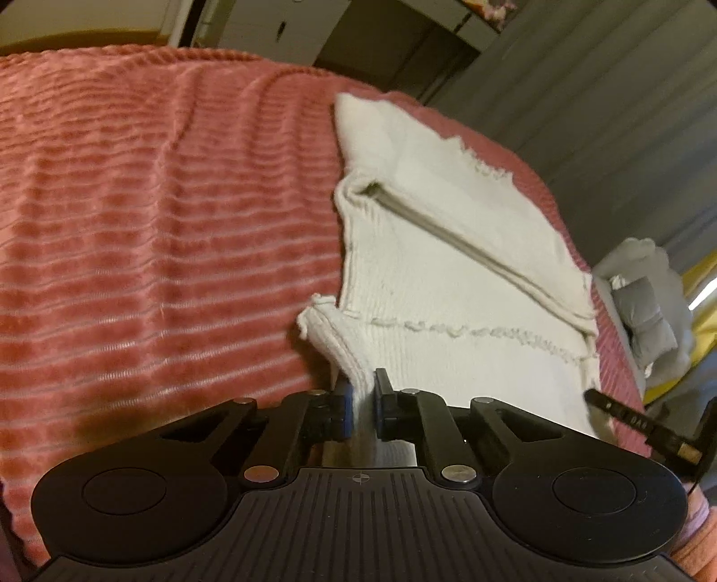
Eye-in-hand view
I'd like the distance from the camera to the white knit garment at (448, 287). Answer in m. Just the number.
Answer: 0.244
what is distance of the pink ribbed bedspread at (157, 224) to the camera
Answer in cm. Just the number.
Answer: 14.2
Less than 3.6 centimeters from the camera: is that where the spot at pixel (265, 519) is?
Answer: no
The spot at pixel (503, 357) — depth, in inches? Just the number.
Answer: 9.4
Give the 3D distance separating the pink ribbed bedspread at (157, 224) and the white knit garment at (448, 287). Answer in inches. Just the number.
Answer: 7.8
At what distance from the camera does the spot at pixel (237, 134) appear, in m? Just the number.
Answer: 0.214
